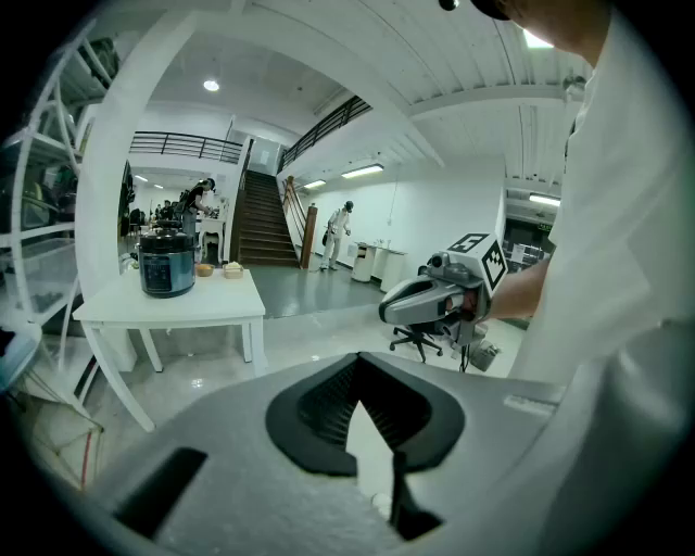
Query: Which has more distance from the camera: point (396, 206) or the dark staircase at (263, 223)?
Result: dark staircase at (263, 223)
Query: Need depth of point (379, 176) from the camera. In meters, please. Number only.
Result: 3.384
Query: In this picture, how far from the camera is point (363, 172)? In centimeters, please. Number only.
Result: 308.3
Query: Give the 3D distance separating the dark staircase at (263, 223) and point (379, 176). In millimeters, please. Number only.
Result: 2987
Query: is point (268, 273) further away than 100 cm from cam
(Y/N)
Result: Y
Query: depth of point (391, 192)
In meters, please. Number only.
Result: 3.177
